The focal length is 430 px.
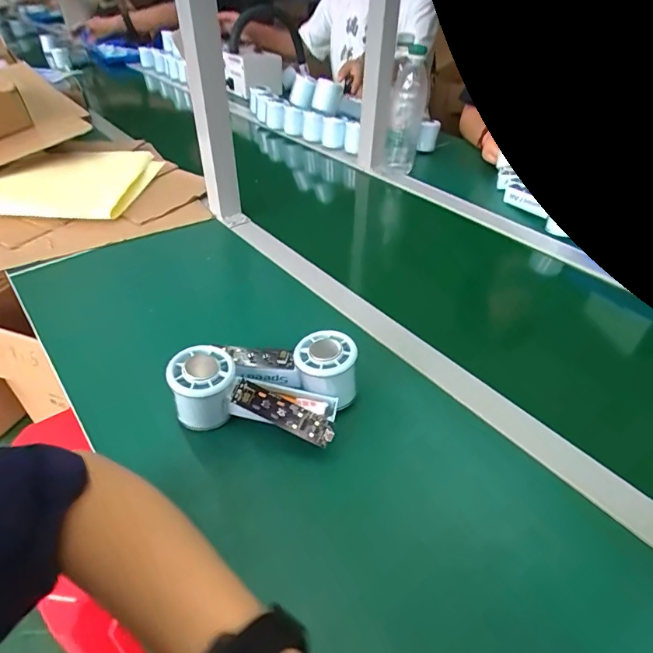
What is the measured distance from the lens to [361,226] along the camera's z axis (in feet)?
3.10

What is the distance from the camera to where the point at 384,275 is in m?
1.04

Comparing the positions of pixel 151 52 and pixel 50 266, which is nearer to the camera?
pixel 50 266

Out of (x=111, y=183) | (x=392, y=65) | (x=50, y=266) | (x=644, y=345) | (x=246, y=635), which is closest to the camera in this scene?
(x=246, y=635)

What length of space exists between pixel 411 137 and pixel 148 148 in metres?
0.54

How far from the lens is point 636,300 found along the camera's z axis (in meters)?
0.68

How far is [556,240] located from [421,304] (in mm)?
431

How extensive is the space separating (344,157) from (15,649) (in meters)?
1.21

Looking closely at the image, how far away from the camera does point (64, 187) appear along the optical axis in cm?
82.3

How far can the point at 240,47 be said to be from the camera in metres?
1.34

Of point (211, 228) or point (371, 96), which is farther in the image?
point (371, 96)

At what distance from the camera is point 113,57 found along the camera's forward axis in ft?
5.76

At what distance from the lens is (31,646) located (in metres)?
0.86

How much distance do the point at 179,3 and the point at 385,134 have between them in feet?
1.38

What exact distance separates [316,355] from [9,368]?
36.78 inches

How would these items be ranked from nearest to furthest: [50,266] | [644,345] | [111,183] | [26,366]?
[50,266]
[644,345]
[111,183]
[26,366]

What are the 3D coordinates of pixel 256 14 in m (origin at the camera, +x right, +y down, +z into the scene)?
(-0.216, -0.960, 1.321)

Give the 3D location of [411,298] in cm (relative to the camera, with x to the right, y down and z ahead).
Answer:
(21.6, -7.0, 108.9)

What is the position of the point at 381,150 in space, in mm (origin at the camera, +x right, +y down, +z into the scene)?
(109, -350, 853)

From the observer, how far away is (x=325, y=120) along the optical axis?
3.104 ft

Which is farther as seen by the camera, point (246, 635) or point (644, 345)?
point (644, 345)

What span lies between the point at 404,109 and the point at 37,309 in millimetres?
725

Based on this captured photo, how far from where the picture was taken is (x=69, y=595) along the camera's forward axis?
0.47 meters
